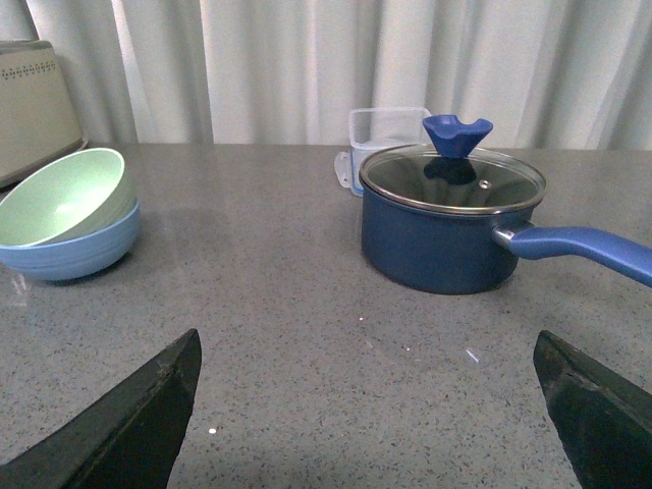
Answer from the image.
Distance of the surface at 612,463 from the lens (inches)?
~3.0 in.
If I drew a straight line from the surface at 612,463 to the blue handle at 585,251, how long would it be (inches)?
~8.7 in.
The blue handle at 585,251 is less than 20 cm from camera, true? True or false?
False.
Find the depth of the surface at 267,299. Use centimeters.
~35.8 cm.
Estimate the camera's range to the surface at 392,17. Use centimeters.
~64.5 cm.
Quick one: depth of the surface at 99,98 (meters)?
~0.745 m.
